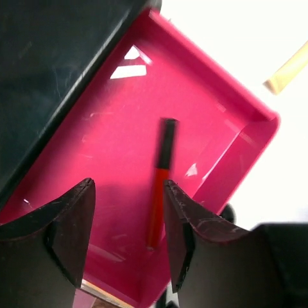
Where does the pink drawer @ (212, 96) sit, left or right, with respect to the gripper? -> Right
